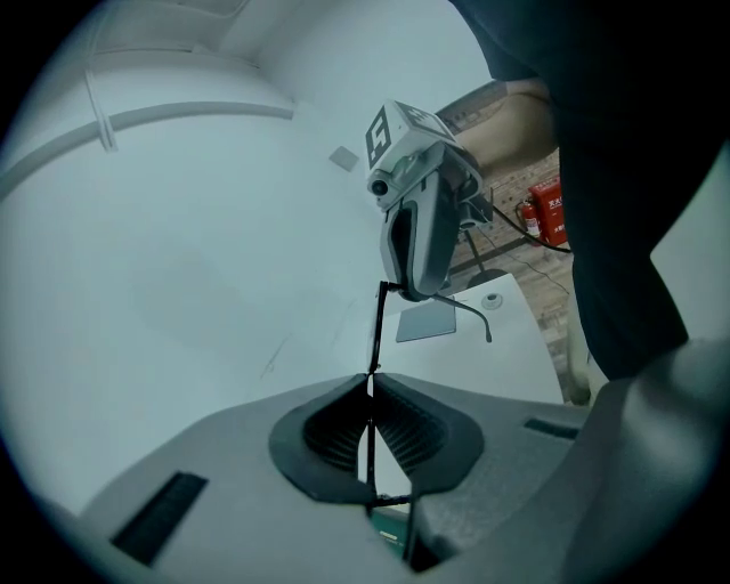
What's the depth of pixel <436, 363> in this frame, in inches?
approximately 16.5 in

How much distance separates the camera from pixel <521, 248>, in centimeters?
approximately 121.8 cm

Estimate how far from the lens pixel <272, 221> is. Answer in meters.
approximately 0.580 m

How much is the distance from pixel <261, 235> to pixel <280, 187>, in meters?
approximately 0.299 m

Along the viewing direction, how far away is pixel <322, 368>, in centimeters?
approximately 53.3 cm

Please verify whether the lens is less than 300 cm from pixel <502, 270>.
yep

